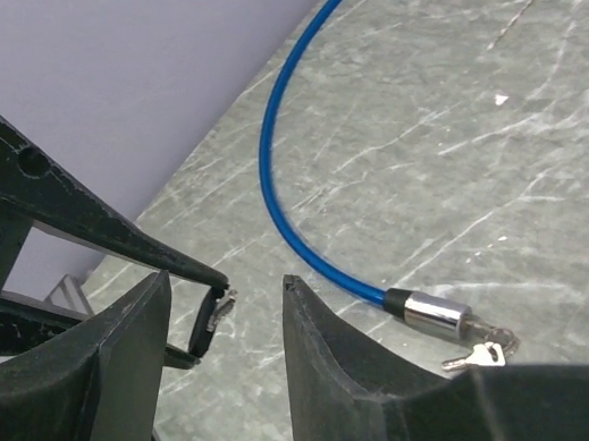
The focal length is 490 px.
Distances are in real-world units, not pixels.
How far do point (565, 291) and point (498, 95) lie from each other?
0.621ft

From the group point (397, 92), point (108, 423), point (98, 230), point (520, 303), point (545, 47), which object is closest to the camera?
point (108, 423)

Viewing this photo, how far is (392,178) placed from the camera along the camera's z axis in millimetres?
465

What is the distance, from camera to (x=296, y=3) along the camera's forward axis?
0.696 m

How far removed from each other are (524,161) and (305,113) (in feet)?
0.813

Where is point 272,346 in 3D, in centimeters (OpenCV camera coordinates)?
(-2.0, 11.2, 43.8)

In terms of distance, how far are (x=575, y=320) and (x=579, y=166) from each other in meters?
0.119

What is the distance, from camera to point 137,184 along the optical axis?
2.159ft

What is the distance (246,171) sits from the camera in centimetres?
57.5

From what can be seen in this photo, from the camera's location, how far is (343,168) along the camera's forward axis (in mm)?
502

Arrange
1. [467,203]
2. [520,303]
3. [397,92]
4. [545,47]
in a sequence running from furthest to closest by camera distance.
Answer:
[397,92] → [545,47] → [467,203] → [520,303]

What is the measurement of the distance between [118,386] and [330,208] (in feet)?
1.337

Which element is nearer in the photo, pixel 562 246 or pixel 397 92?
pixel 562 246

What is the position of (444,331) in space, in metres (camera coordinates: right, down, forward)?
(0.105, 0.079, 0.360)

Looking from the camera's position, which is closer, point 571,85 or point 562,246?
point 562,246

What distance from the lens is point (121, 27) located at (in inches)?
22.19

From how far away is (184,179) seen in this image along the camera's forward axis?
2.078 feet

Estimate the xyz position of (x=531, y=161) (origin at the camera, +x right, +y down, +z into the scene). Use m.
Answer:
(0.184, -0.046, 0.405)

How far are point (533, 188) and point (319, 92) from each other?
271 mm

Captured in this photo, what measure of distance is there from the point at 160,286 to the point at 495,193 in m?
0.341

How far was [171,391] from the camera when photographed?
471 mm

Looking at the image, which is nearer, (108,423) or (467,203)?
(108,423)

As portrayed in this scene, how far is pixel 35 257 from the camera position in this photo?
62.3cm
